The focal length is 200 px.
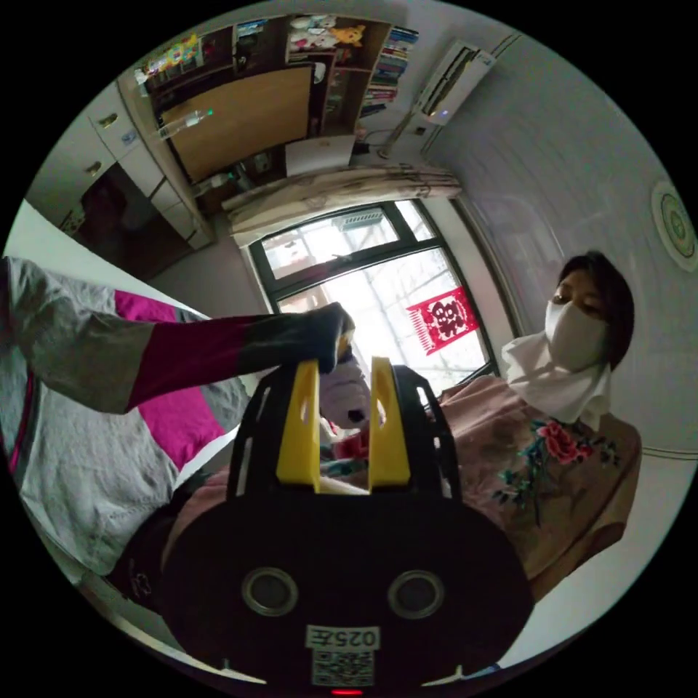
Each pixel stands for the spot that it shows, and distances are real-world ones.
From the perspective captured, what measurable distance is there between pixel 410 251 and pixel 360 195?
0.768 m

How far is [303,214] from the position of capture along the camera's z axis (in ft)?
3.452

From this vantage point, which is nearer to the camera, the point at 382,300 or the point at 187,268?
the point at 187,268

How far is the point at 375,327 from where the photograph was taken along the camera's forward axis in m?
1.751

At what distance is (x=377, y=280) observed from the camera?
173.1cm

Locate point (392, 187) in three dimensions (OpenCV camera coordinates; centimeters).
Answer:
(30.4, -124.6, 116.5)

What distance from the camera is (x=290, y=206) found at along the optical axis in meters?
1.000

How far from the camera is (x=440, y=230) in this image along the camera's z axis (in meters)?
1.770

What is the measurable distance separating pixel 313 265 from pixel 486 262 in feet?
5.117

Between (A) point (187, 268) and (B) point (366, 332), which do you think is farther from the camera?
(B) point (366, 332)

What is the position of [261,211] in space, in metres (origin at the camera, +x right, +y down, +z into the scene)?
(-0.550, -0.876, 0.970)

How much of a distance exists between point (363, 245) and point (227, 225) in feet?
3.744

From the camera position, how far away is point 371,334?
68.87 inches

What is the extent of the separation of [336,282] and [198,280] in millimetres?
1082

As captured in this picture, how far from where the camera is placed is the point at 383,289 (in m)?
1.745

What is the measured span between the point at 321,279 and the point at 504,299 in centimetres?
168.0

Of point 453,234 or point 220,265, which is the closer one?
point 220,265

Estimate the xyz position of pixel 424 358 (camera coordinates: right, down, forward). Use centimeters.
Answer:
(68.7, 1.6, 182.2)

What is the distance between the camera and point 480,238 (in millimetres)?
1468

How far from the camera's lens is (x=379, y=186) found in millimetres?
1149

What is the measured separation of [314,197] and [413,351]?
146.8cm
